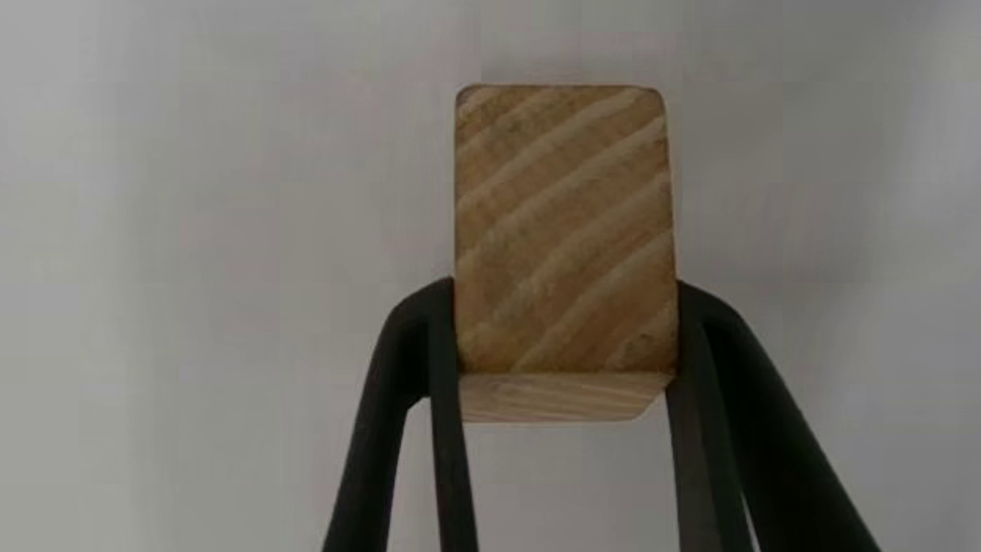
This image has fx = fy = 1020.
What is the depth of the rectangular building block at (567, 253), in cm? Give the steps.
Real span ≈ 2.4 cm
Opposite edges: (455, 253), (675, 253)
Span in the image = 675 - 455 = 220 px
Depth = focal length * real span / span in the image = 1020 * 2.4 / 220 = 11.1 cm
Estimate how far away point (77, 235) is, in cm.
15.8
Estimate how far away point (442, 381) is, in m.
0.111
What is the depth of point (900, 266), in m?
0.148
